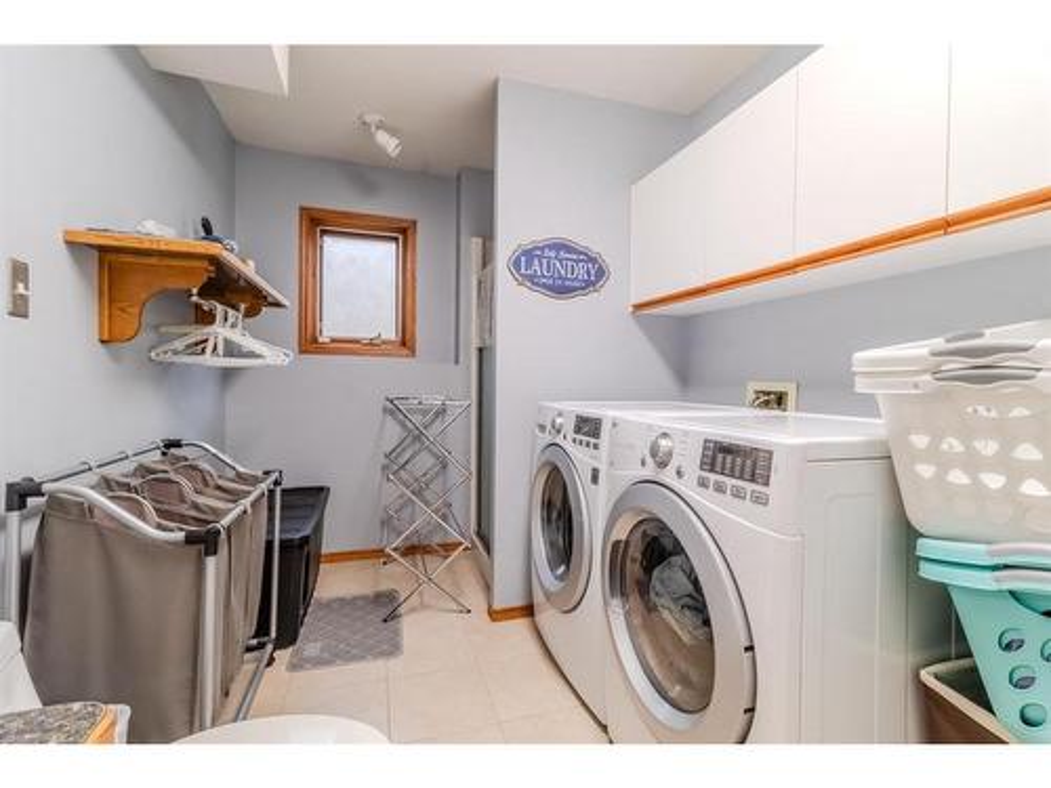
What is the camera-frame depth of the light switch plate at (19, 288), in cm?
97.8
